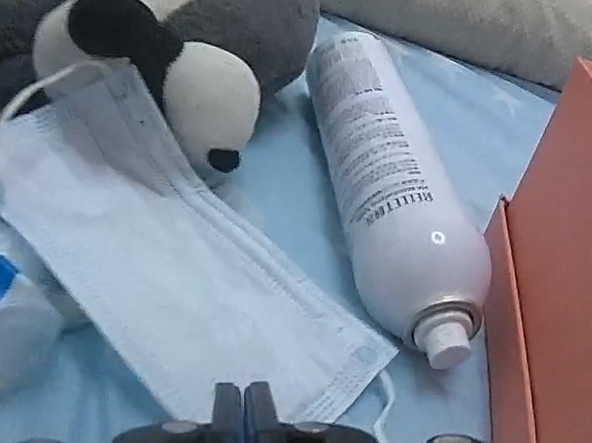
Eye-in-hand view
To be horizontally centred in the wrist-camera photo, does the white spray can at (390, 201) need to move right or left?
left
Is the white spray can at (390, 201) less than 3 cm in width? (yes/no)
no
